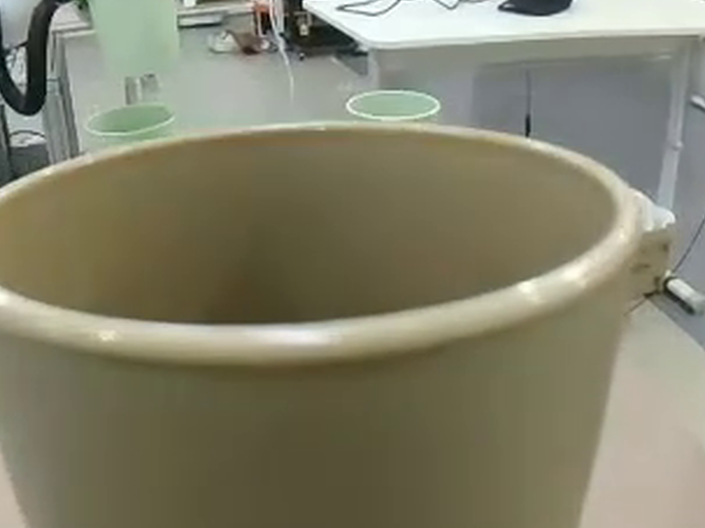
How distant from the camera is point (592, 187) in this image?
0.307ft

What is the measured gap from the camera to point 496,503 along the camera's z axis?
7.1cm

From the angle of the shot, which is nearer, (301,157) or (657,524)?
(301,157)

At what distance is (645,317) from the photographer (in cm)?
243.7

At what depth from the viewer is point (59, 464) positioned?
0.07 m

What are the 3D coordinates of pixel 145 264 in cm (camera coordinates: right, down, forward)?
(-2.9, 0.0, 11.7)

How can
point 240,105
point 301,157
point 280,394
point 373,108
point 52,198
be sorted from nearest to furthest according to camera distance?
point 280,394 < point 52,198 < point 301,157 < point 373,108 < point 240,105

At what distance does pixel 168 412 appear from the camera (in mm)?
61

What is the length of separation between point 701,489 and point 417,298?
498 mm

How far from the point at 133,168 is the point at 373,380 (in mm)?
66

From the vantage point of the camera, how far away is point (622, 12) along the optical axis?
205.7cm

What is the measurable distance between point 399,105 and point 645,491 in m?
0.42

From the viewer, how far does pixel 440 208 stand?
119mm

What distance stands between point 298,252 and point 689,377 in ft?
7.44

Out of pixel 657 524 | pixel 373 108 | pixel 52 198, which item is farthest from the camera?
pixel 373 108

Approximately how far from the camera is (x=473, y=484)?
68 mm

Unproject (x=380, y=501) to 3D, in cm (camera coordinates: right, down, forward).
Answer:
(0.2, 1.9, 6.5)

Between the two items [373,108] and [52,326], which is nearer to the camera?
[52,326]

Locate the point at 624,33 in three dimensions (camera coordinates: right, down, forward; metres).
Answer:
(0.652, -0.538, 1.864)

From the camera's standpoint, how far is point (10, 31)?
79.9 cm

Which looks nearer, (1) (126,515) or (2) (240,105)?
(1) (126,515)

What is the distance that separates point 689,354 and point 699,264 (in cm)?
58.4

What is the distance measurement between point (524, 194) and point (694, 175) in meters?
3.57
